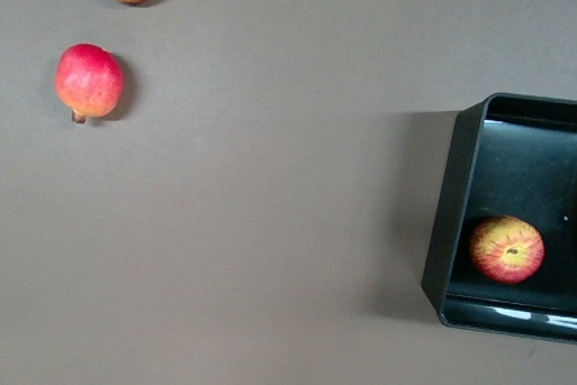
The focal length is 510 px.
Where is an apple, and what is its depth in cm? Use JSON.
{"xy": [504, 248], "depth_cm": 54.8}
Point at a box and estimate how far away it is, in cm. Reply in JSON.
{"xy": [522, 154], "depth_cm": 58.8}
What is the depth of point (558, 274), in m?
0.613
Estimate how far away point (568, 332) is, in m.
0.605
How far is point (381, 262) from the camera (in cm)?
63.2
